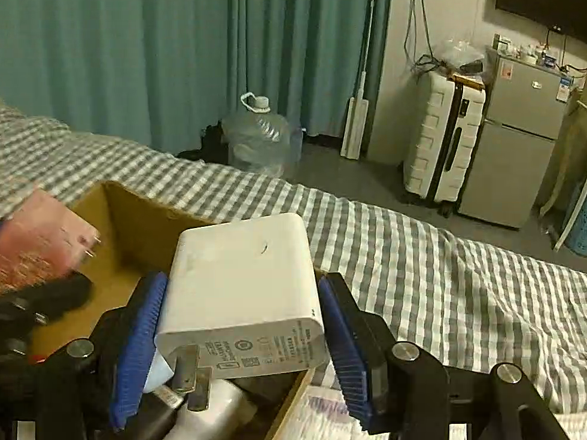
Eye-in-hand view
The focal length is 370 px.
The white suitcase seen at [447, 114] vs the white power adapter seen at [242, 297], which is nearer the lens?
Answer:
the white power adapter
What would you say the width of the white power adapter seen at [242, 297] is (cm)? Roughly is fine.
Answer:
5 cm
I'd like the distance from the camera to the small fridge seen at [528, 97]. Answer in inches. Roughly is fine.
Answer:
48 in
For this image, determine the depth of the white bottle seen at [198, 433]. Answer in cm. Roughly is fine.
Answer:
22 cm
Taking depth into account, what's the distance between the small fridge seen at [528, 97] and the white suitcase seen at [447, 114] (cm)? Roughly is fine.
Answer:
41 cm
